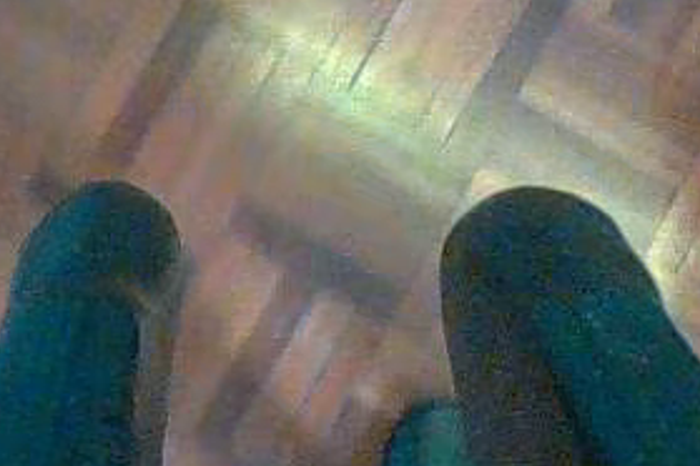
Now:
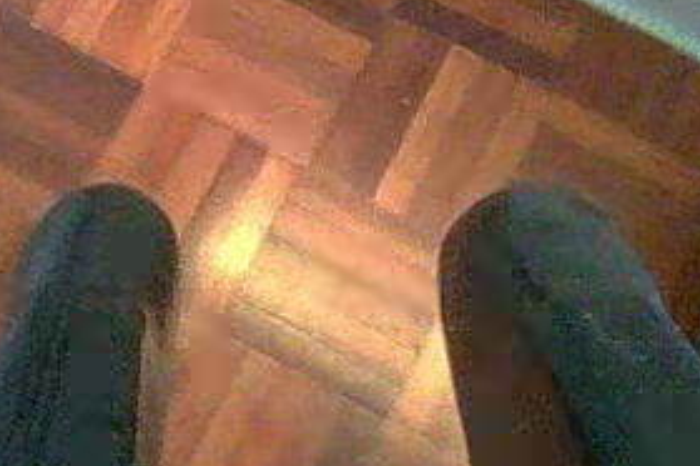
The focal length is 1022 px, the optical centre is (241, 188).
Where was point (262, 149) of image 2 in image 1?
out of view
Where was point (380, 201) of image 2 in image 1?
out of view
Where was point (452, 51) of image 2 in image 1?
out of view
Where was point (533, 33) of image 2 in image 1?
out of view
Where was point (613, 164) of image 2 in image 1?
out of view
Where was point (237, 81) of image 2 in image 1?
out of view
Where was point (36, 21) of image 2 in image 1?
out of view
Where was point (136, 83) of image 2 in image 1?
out of view
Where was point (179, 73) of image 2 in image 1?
out of view
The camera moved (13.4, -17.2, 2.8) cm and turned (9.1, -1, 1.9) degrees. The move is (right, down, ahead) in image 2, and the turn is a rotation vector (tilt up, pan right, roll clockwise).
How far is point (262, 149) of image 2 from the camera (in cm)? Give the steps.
In image 1: out of view, so can't triangulate
Depth by eye ≈ 69.5 cm
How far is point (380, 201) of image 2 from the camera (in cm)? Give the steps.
In image 1: out of view, so can't triangulate
Depth by eye ≈ 68.5 cm
